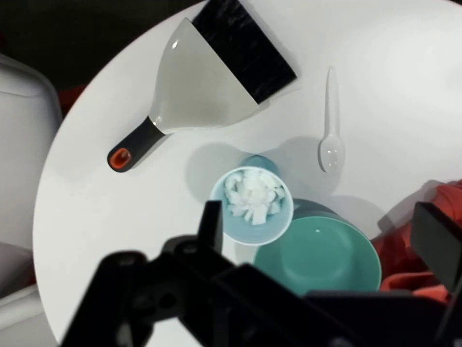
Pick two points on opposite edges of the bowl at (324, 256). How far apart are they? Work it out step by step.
Physical span ≈ 16.9 cm
Edges: (254, 258), (376, 251)
Span in the image = √((376 - 254)² + (258 - 251)²) = 122 px
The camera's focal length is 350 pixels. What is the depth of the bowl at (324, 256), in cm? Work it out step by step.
Distance = focal length · physical span / span in the image = 350 · 16.9 / 122 = 48.5 cm
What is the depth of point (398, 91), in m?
0.465
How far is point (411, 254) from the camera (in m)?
0.496
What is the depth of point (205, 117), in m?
0.469
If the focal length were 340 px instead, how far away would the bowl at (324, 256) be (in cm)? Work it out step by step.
Distance = focal length · physical span / span in the image = 340 · 16.9 / 122 = 47.1 cm
